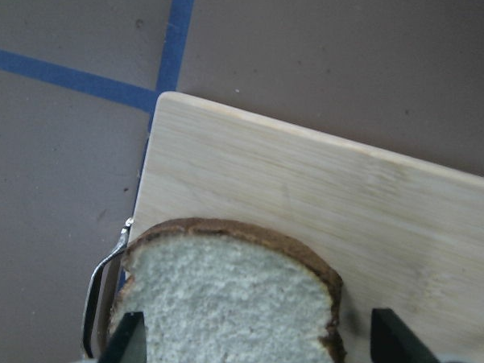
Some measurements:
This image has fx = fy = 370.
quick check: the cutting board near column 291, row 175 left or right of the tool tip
The cutting board near column 291, row 175? right.

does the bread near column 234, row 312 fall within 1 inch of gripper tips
Yep

